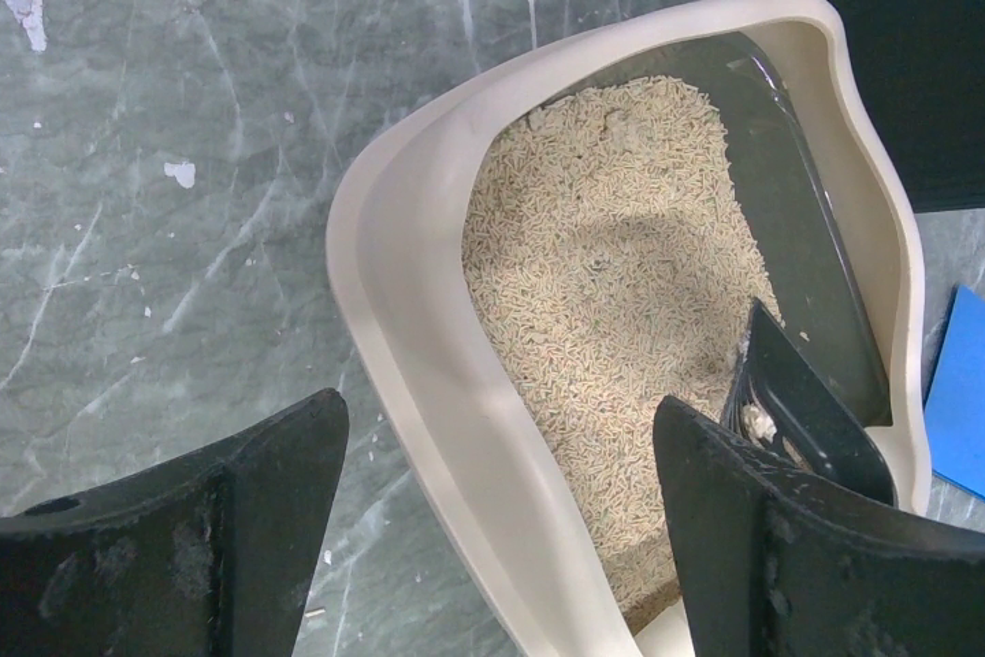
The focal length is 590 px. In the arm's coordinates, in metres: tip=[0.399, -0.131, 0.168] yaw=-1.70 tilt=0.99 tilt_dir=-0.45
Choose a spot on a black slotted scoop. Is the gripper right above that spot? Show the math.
Black slotted scoop: pixel (783, 411)
Going straight down, the gripper lands at: (388, 376)
Offset right in the picture ≈ 0.174 m
Offset up in the picture ≈ -0.016 m
Picture right, in the arm's axes = (cos(yaw), sin(yaw)) = (cos(-1.70), sin(-1.70)) = (-0.129, -0.992)
Picture up, in the arm's axes = (-sin(yaw), cos(yaw)) = (0.992, -0.129)
Move = offset right × picture right + offset up × picture up = 0.174 × (-0.129, -0.992) + (-0.016) × (0.992, -0.129) = (-0.038, -0.171) m
Target = tip + move = (0.399, -0.131) + (-0.038, -0.171) = (0.361, -0.302) m
Distance to move = √((-0.038)² + (-0.171)²) = 0.175 m
Lined up (within 0.02 m)? 0.175 ≥ 0.02, so no
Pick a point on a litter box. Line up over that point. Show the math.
Litter box: pixel (755, 51)
Going straight down, the gripper lands at: (388, 376)
Offset right in the picture ≈ 0.176 m
Offset up in the picture ≈ 0.167 m
Picture right, in the arm's axes = (cos(yaw), sin(yaw)) = (cos(-1.70), sin(-1.70)) = (-0.129, -0.992)
Picture up, in the arm's axes = (-sin(yaw), cos(yaw)) = (0.992, -0.129)
Move = offset right × picture right + offset up × picture up = 0.176 × (-0.129, -0.992) + 0.167 × (0.992, -0.129) = (0.143, -0.196) m
Target = tip + move = (0.399, -0.131) + (0.143, -0.196) = (0.542, -0.327) m
Distance to move = √(0.143² + (-0.196)²) = 0.243 m
Lined up before the move (within 0.02 m)? 0.243 ≥ 0.02, so no
